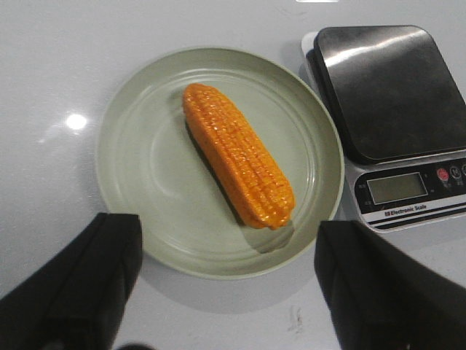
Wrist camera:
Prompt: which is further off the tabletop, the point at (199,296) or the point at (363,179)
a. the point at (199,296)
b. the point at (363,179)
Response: b.

